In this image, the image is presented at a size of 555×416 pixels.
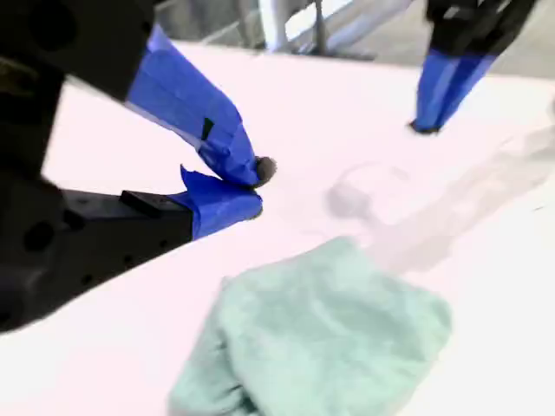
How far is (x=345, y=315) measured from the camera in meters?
0.245

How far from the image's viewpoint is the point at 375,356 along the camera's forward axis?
227 mm

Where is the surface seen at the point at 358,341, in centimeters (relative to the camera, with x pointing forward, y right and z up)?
(23.4, 3.8, -9.7)

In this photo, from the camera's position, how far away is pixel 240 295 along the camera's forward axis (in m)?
0.274

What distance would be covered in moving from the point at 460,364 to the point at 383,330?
45 millimetres

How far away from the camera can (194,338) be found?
10.54 inches

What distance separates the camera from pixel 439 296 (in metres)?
0.242

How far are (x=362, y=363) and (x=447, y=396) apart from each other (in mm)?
48

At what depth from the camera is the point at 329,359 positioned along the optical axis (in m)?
0.232

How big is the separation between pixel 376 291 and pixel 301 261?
0.062 meters

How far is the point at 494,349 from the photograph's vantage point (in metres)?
0.217

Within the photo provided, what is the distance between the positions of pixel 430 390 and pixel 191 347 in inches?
6.15

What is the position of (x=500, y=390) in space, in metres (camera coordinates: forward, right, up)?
(0.203, 0.108, -0.111)

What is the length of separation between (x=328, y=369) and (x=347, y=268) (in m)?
0.073

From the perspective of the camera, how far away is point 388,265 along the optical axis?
0.890 ft

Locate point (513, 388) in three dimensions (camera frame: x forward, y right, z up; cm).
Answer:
(20.2, 11.4, -10.9)

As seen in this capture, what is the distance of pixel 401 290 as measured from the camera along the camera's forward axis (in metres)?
0.247

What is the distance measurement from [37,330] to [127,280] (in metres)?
0.076
